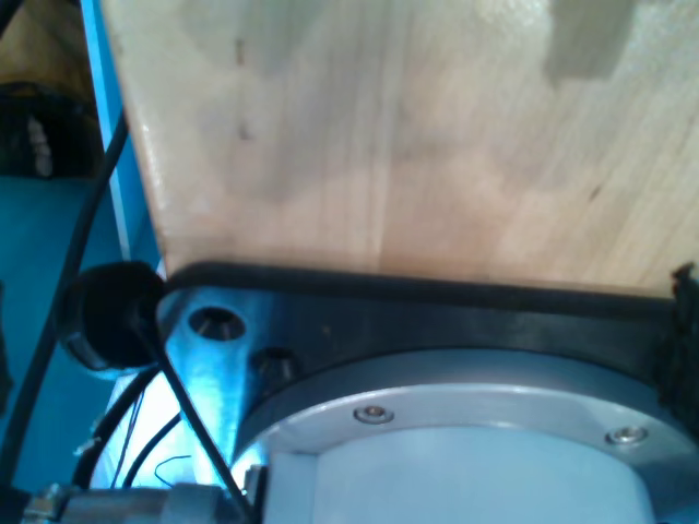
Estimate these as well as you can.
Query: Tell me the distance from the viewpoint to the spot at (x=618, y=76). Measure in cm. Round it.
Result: 10
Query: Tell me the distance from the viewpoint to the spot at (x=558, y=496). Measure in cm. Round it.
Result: 15
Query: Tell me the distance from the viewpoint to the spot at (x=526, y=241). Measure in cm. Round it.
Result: 13
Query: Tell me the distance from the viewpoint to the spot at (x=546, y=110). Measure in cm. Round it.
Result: 10
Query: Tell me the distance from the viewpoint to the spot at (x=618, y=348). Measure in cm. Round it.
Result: 14
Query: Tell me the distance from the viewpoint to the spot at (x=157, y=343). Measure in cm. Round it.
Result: 15
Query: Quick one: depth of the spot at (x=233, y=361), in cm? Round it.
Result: 15
